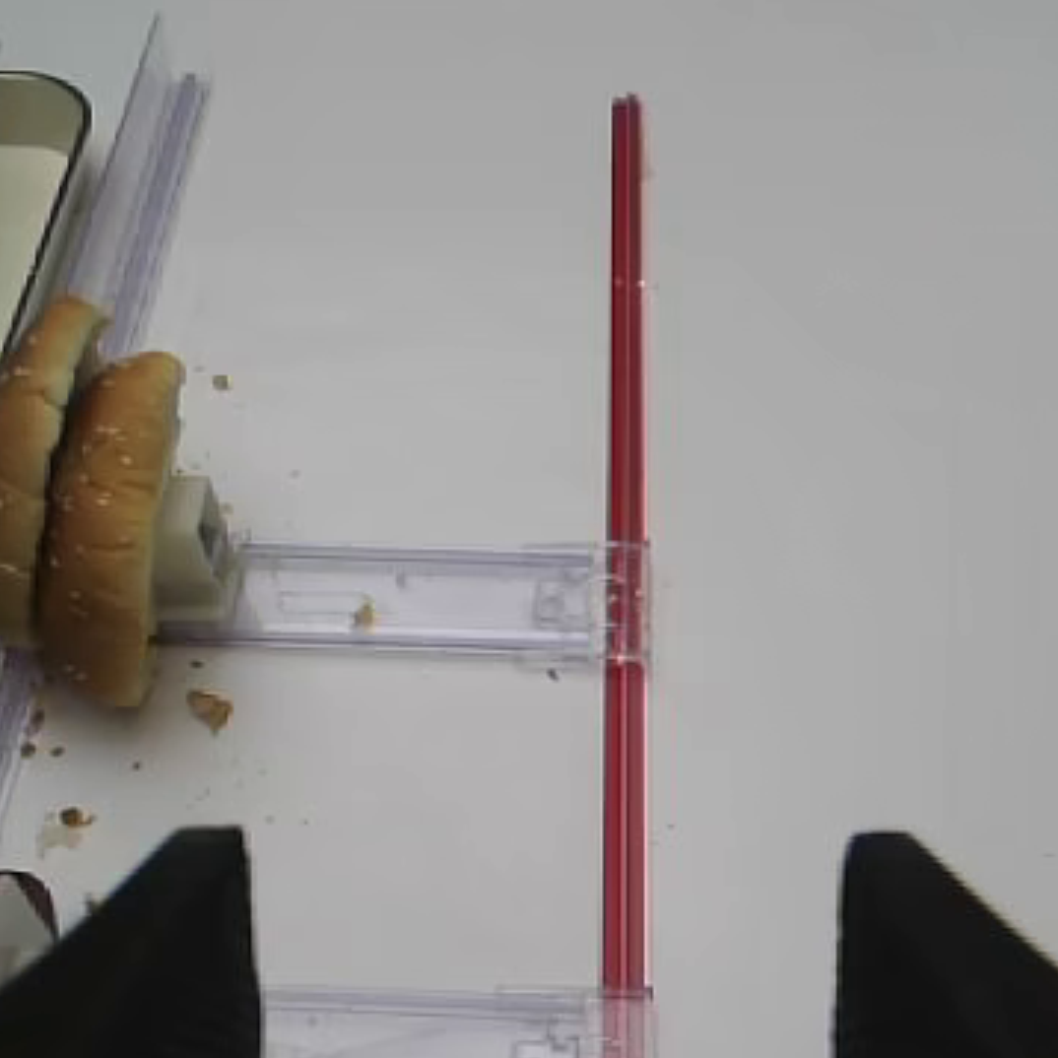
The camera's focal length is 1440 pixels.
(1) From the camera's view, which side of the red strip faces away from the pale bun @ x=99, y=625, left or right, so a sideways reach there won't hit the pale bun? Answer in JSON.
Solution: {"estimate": "right"}
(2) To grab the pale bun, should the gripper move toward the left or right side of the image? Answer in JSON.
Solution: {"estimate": "left"}
